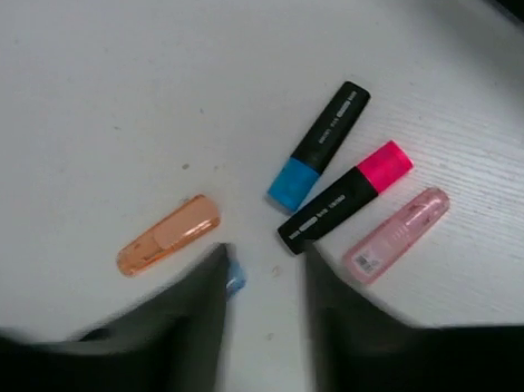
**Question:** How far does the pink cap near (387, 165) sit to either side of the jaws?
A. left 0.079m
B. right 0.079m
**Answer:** B

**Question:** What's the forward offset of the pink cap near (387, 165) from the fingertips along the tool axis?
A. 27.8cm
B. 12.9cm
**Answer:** B

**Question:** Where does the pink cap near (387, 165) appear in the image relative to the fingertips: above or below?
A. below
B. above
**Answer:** B

